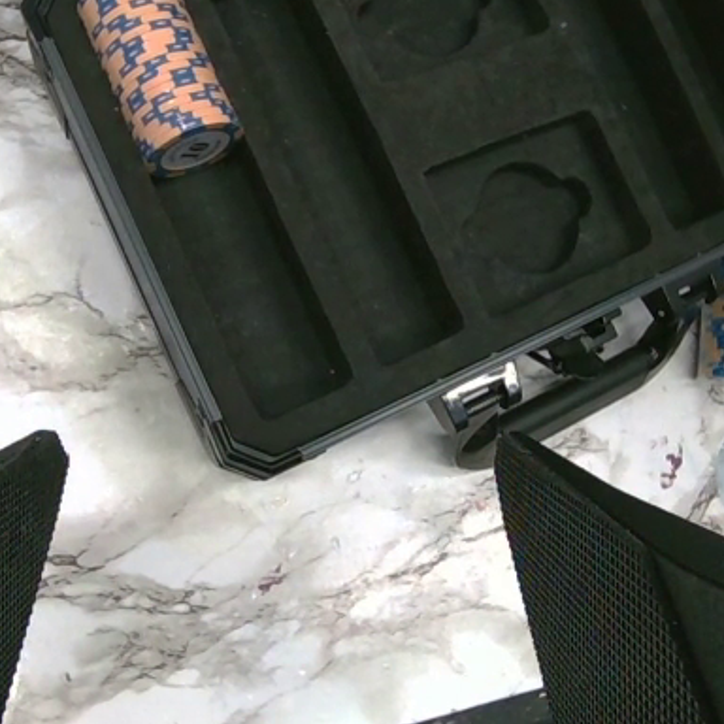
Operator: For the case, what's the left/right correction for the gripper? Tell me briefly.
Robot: 3.8 inches right or so.
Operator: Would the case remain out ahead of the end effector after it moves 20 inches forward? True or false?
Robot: False
